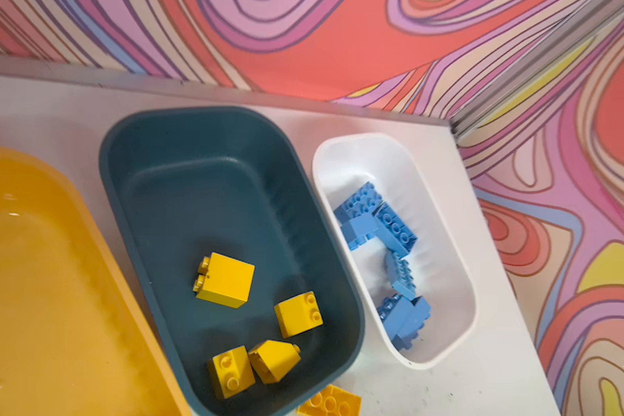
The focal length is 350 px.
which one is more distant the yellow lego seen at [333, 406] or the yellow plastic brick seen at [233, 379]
yellow lego
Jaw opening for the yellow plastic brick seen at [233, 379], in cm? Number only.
3
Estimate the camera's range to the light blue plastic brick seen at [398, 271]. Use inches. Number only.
16
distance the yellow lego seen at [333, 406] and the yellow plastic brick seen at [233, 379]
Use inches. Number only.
4
